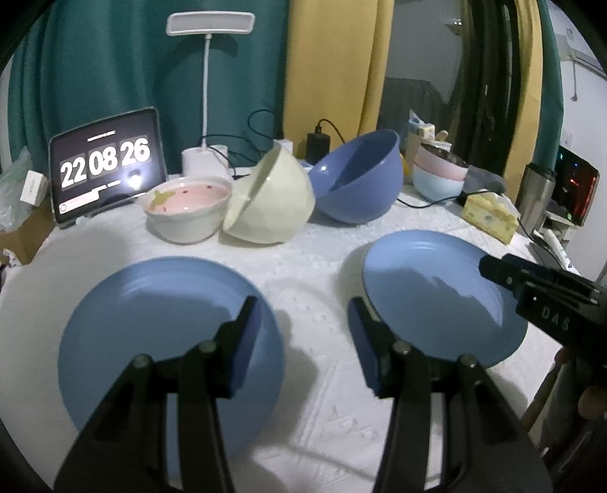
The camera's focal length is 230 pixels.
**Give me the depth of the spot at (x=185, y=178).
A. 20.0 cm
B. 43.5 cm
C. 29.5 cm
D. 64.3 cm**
C

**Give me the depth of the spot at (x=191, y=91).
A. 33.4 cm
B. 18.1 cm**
A

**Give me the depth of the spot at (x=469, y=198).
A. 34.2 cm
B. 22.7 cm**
A

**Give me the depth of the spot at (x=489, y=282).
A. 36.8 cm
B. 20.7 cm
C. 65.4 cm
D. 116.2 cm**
B

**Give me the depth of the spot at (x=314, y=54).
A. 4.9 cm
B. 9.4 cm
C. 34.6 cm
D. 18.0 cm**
C

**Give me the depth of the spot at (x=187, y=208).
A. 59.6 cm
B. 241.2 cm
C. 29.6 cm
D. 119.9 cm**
C

